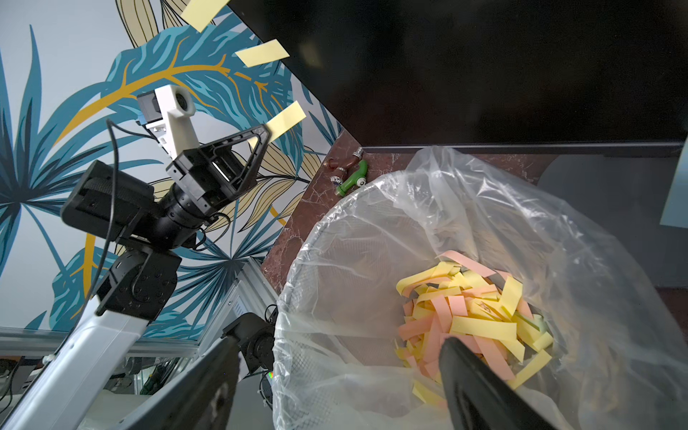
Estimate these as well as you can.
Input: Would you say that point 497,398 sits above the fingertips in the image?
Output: No.
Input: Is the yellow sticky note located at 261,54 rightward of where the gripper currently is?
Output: No.
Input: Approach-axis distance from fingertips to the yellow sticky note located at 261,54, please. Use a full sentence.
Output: Projected onto the approach axis, the distance from the fingertips to the yellow sticky note located at 261,54 comes to 23.2 centimetres.
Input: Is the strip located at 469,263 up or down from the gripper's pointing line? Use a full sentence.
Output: To aim directly at the strip located at 469,263, the end effector must shift, in its own frame, down.
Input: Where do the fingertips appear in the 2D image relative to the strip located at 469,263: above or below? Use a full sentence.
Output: In the 2D image, the fingertips are below the strip located at 469,263.
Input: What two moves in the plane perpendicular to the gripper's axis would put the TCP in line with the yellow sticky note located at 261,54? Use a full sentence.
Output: The alignment correction needed for the yellow sticky note located at 261,54 in the end effector's frame is 8.3 centimetres left and 11.2 centimetres up.
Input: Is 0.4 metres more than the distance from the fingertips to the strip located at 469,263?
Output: Yes.
